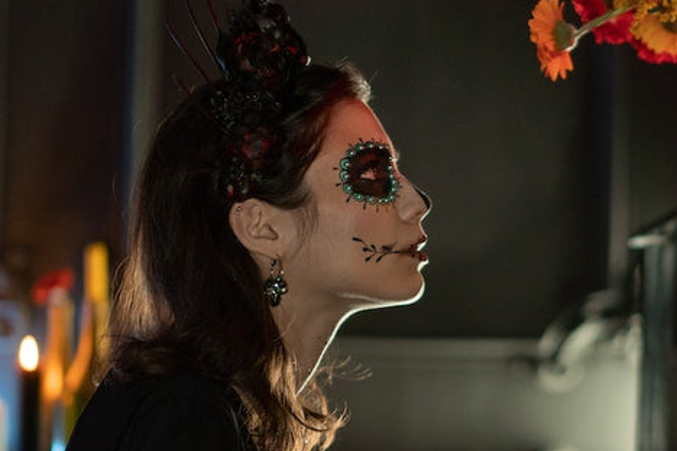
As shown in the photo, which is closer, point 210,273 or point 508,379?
point 210,273

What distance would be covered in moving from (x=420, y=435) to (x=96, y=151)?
1049mm

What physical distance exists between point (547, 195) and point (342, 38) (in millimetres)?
633

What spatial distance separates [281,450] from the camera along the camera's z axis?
5.28 feet

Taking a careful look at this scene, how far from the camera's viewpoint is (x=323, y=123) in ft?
5.48

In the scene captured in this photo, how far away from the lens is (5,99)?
3.15 meters

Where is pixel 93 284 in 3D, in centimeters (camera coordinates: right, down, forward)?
(-57, 14, 298)

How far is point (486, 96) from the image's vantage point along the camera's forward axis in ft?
10.1

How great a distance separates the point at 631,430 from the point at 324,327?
4.98ft

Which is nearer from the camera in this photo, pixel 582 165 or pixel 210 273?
pixel 210 273

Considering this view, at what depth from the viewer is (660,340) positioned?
194cm

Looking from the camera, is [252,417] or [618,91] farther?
[618,91]

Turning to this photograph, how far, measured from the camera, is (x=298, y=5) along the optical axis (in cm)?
311

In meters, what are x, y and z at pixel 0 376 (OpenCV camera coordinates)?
(-0.81, 0.36, 3.09)

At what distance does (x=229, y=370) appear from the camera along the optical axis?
153 centimetres

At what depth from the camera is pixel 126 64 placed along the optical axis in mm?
3124

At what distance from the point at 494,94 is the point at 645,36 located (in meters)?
1.43

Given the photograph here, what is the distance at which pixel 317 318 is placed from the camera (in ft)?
5.64

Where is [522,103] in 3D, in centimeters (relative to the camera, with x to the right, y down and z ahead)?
(45, -30, 308)

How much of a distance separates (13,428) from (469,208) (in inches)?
48.2

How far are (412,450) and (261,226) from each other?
4.84 ft
